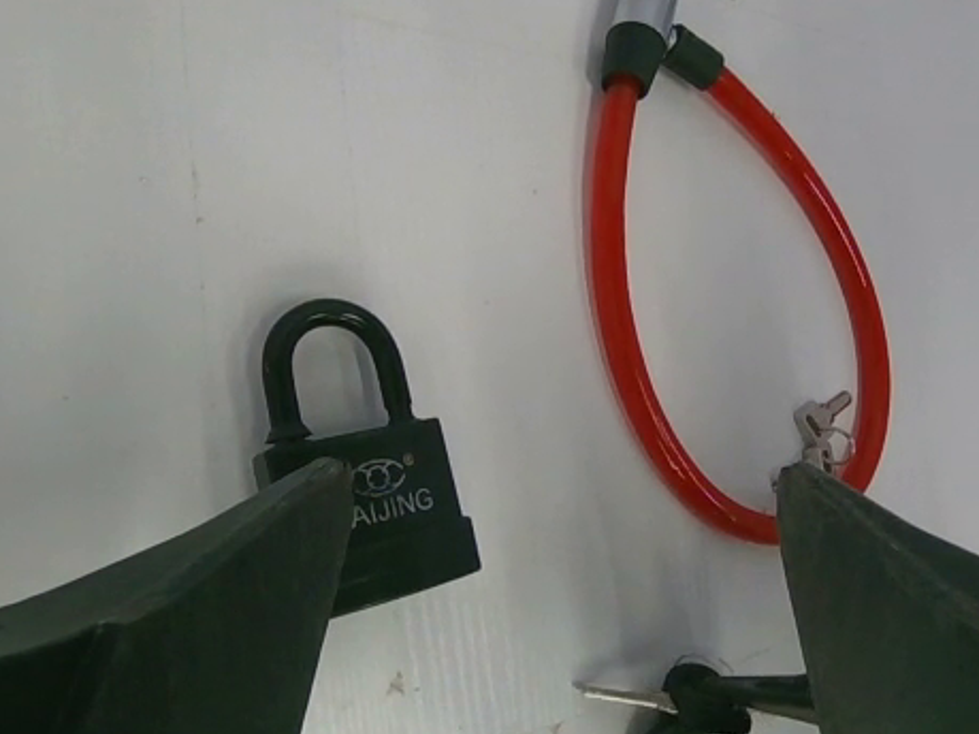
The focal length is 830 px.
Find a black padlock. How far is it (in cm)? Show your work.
Position in the image: (412, 545)
Edge pixels: (299, 305), (397, 598)
Apparent size = √((397 − 299)² + (598 − 305)²) = 309 px
Physical size ≈ 8.7 cm
Distance from the camera = focal length × physical size / apparent size = 830 × 8.7 / 309 = 23.4 cm
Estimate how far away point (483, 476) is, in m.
0.277
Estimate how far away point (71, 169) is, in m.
0.218
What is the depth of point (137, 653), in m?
0.078
